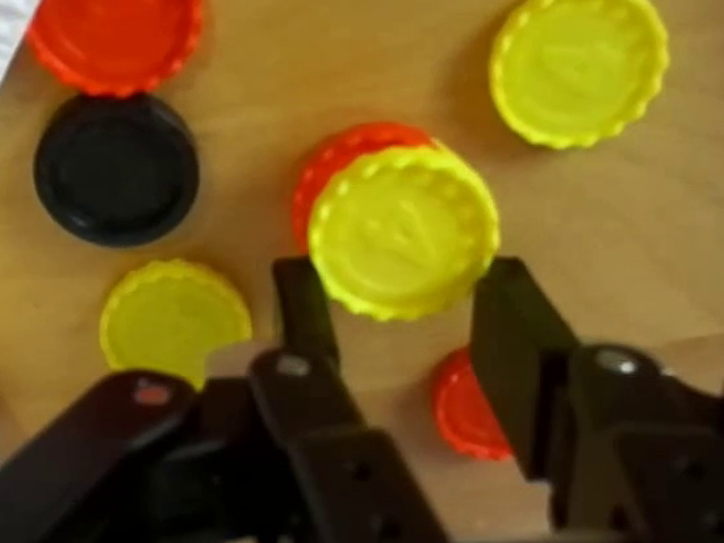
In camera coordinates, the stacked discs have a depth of 0.174 m.
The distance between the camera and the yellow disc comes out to 0.163 m.
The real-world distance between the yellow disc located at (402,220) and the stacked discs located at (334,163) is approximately 0.018 m.
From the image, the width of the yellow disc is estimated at 0.032 m.
